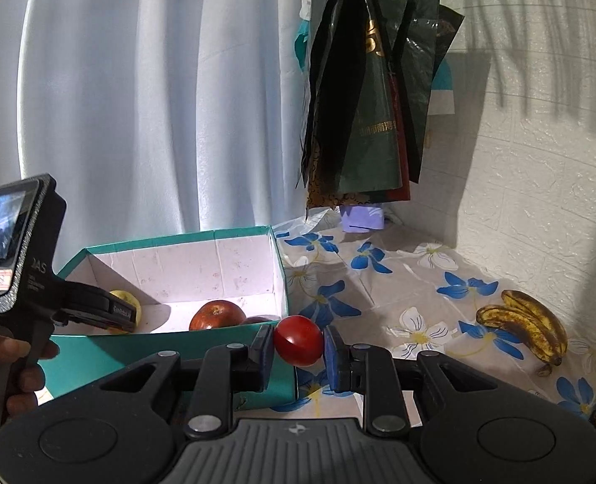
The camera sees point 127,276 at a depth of 40.5 cm.
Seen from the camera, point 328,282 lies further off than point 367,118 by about 9.3 cm.
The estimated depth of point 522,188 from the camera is 38.9 cm.
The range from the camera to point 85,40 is 35.0 cm.
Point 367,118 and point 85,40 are 48.0 cm apart.
